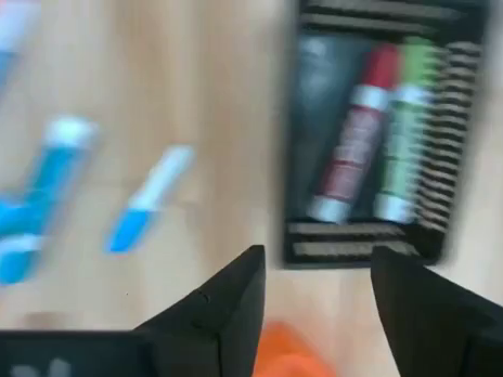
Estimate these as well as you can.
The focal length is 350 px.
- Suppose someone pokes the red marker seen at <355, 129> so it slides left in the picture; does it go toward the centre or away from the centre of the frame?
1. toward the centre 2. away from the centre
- 1. toward the centre
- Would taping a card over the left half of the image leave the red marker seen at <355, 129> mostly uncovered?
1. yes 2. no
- 1. yes
